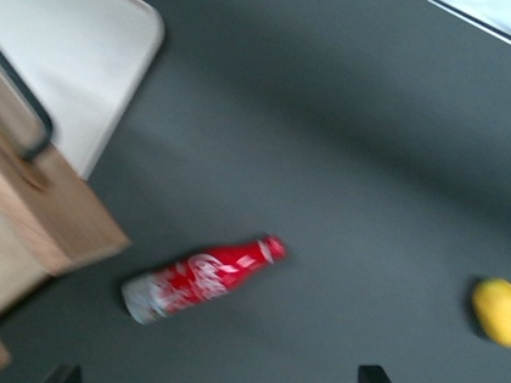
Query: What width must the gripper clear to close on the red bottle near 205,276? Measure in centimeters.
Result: 5.2 centimeters or so.
